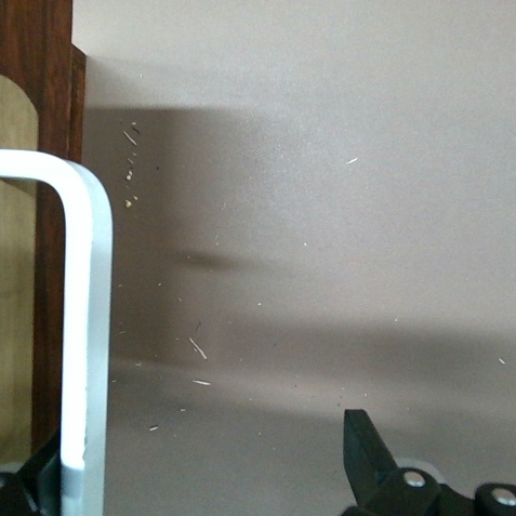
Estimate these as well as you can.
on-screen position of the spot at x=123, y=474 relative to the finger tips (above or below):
below
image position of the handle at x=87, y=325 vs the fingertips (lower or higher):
higher
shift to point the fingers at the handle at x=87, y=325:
left: 32 mm, then up: 51 mm
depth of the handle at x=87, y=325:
109 mm
